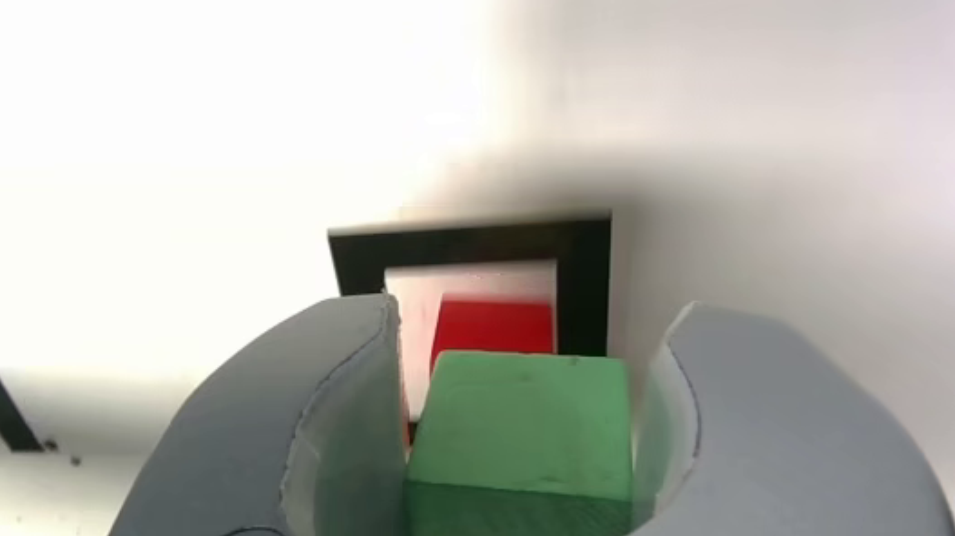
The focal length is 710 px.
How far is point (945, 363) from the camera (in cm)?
24.5
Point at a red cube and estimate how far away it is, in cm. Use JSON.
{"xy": [493, 323], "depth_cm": 24.7}
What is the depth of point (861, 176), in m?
0.211
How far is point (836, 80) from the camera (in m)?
0.196
